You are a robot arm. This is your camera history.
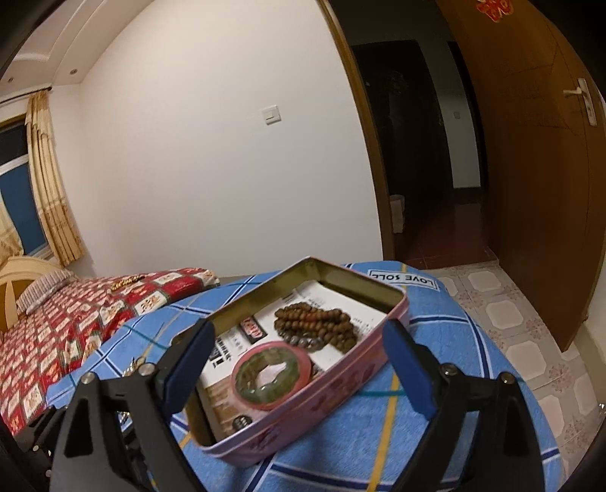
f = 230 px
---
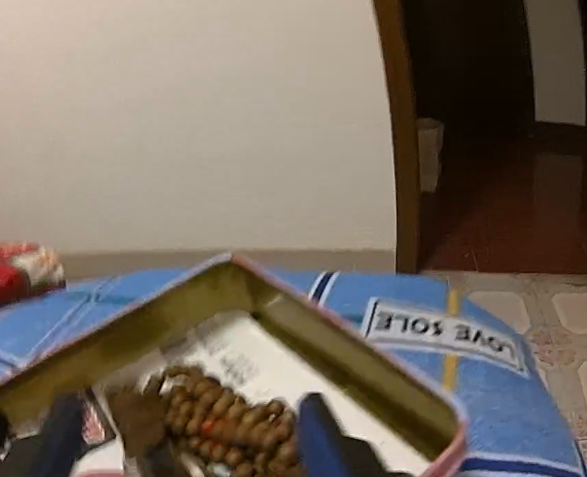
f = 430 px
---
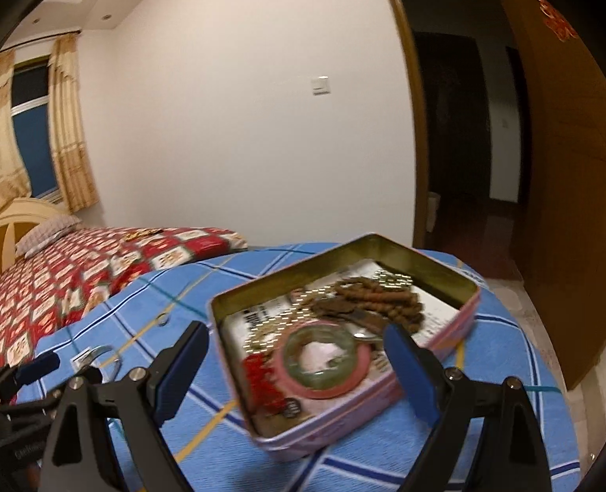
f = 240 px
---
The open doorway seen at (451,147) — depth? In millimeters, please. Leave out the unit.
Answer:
2150
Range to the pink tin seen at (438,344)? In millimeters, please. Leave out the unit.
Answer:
136
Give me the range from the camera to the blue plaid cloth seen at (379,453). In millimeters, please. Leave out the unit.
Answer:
105
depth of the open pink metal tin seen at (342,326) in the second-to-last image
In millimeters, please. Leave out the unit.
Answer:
157
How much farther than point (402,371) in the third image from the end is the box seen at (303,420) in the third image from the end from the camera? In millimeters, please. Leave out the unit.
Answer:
52
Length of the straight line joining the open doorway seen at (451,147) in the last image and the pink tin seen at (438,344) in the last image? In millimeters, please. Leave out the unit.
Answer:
2800
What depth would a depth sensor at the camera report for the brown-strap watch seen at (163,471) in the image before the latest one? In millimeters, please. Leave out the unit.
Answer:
127
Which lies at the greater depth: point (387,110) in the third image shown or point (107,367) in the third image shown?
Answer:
point (387,110) in the third image shown
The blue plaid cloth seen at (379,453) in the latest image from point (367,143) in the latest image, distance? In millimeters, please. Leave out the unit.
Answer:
1219
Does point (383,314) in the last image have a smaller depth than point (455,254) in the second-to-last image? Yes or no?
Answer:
Yes.
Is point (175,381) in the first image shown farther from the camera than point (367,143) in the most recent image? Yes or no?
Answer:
No.
